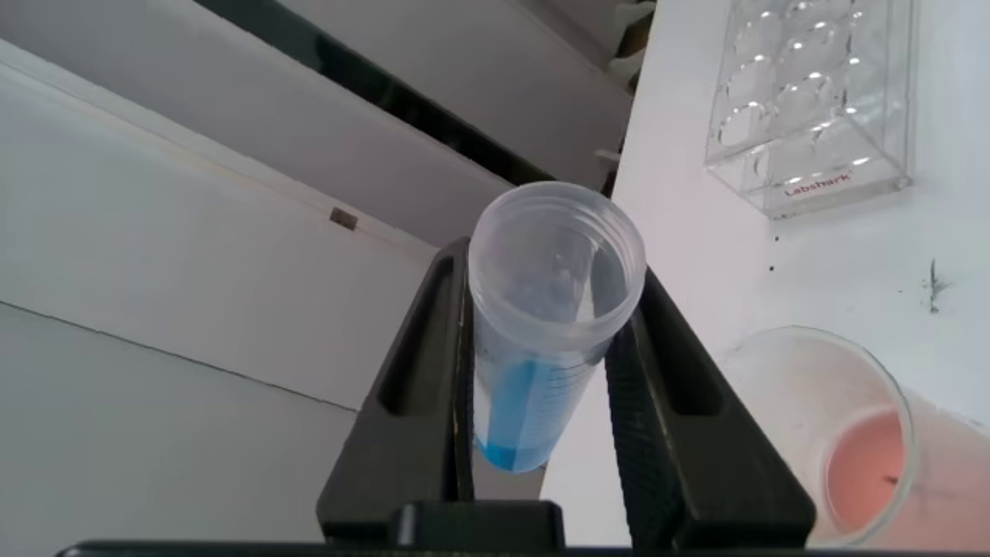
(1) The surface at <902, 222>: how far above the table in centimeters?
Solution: 0.0 cm
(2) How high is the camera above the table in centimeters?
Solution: 28.6 cm
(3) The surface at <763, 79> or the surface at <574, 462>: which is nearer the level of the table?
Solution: The surface at <574, 462>
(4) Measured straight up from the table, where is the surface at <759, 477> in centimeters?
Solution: 21.6 cm
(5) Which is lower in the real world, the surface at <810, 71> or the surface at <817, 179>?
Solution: The surface at <817, 179>
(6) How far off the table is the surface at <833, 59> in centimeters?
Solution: 4.9 cm
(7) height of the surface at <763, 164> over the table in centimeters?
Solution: 5.4 cm
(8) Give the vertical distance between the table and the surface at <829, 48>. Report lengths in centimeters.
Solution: 5.0 cm
